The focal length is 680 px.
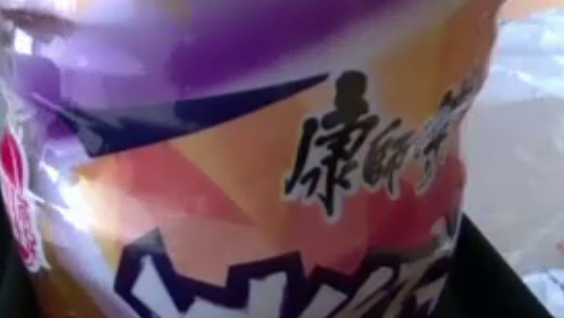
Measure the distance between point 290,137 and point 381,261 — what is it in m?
0.022

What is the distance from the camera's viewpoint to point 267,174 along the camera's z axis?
0.235ft

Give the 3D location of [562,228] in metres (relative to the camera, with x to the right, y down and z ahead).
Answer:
(0.189, 0.048, 0.507)

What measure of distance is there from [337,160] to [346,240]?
0.035ft

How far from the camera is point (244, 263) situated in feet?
0.249

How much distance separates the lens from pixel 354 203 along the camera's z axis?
77mm

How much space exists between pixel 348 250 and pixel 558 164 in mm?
541

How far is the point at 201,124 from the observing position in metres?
0.068

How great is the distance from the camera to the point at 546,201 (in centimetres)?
55.0

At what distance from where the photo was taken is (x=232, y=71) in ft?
0.215

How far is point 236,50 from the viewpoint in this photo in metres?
0.065

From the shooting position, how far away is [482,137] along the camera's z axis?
0.596 m

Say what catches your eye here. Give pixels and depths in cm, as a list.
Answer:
- bottle [244, 157]: 7.0 cm

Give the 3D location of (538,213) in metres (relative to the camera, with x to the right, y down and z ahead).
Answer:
(0.185, 0.041, 0.541)
